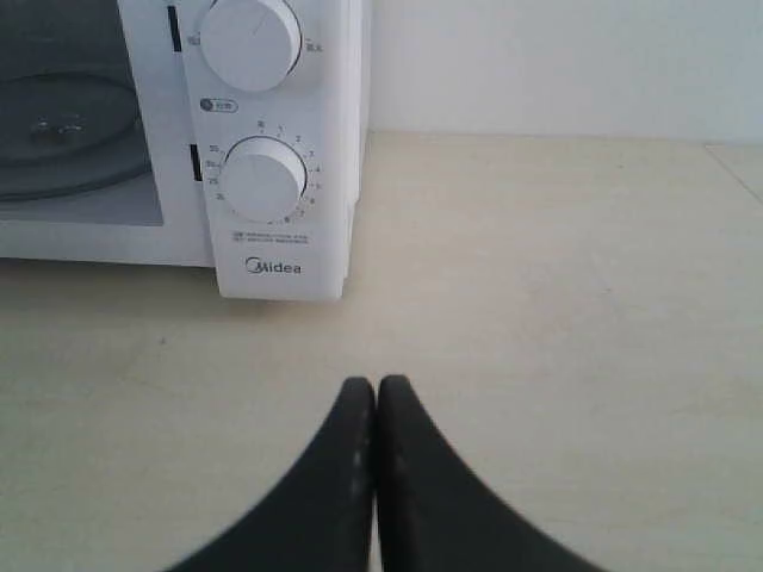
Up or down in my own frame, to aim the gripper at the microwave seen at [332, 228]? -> down
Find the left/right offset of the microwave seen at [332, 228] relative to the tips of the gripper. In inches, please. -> left by 1.0
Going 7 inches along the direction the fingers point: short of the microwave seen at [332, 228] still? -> yes
